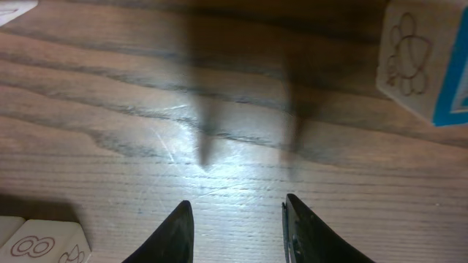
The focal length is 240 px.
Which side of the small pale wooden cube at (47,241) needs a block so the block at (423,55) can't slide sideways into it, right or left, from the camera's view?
Right.
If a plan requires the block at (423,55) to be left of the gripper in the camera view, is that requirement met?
No.
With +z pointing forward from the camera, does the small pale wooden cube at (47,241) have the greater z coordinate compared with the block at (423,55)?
Yes.
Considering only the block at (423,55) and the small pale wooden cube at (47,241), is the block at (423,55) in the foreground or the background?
The foreground.
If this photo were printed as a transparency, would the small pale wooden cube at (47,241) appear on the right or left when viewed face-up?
Left.
